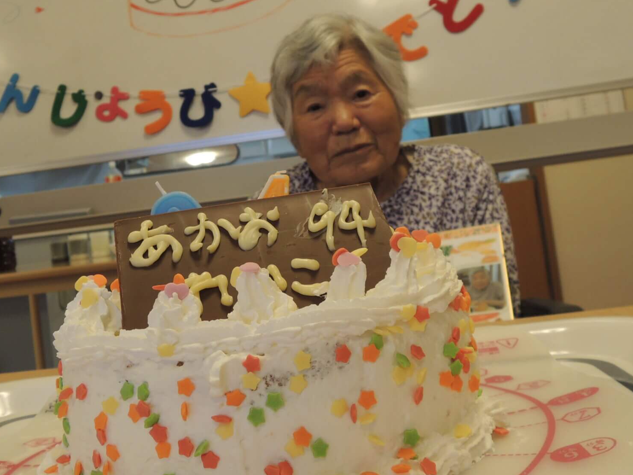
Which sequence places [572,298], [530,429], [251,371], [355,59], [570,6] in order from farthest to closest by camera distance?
[572,298] → [570,6] → [355,59] → [530,429] → [251,371]

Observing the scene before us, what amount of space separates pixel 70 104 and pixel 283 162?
73cm

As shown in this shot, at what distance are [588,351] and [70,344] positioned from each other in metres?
0.77

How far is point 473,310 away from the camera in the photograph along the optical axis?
1.52 meters

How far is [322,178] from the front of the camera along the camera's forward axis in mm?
1830

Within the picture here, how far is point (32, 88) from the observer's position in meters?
2.34

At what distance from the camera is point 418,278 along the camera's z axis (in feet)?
2.66

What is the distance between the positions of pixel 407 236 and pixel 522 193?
10.9ft

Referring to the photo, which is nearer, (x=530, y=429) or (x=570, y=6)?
(x=530, y=429)

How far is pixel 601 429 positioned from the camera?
820mm

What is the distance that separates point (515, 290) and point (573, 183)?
2.39 metres

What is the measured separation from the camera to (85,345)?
0.77 m

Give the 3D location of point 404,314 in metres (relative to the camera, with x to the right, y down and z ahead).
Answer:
(0.09, 0.08, 0.76)

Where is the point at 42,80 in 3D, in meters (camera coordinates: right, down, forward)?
(-0.90, -0.52, 2.33)

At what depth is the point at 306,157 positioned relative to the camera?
1.80 m

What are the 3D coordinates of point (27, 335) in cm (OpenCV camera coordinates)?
(-168, 57, 422)

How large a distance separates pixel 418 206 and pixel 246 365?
1.18 m

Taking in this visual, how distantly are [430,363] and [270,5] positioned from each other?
170cm

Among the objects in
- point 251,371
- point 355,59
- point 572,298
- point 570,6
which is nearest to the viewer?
point 251,371

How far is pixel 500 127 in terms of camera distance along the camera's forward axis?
2.29 m

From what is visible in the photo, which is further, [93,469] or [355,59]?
[355,59]

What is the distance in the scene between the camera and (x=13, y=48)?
2345mm

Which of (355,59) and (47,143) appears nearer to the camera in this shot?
(355,59)
